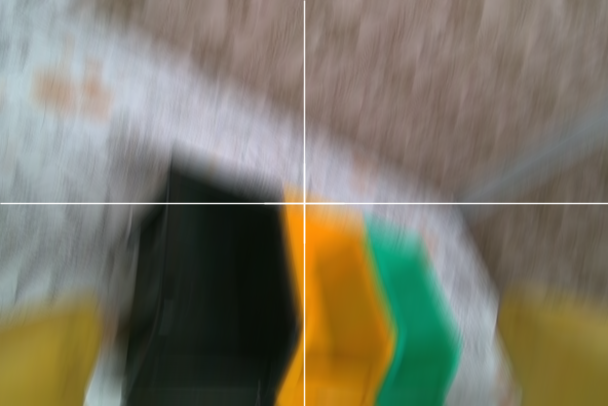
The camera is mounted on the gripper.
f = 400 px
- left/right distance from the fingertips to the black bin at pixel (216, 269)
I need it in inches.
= 3.0 to the left
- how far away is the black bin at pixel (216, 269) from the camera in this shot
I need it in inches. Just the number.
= 15.6
